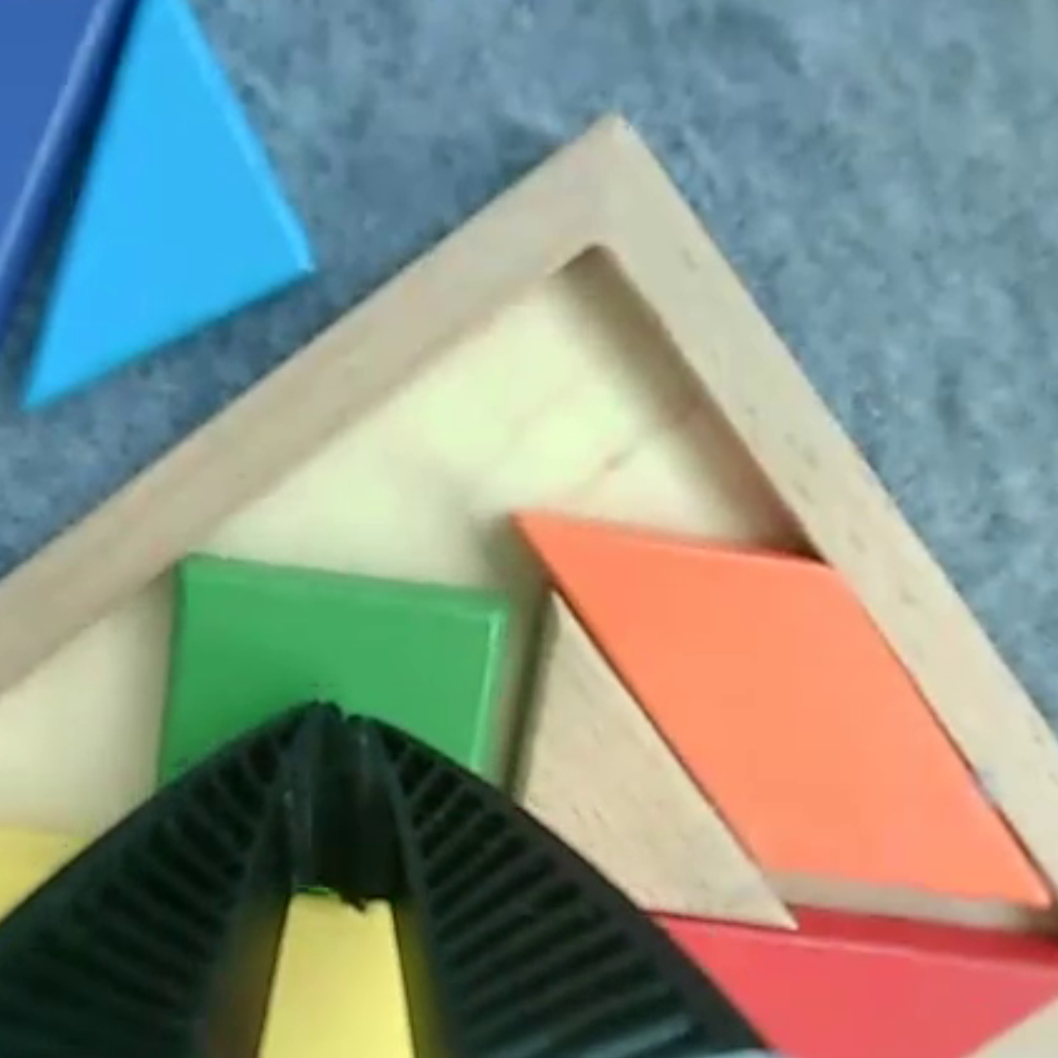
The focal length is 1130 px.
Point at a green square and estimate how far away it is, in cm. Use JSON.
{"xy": [339, 650], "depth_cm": 11.8}
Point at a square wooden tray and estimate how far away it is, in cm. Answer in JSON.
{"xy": [765, 402], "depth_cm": 11.8}
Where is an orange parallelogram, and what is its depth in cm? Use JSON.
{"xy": [765, 705], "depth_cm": 12.1}
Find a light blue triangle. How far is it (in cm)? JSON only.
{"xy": [164, 204], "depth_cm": 11.2}
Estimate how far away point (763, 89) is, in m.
0.121
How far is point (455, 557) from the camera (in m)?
0.126
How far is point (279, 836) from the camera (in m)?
0.107
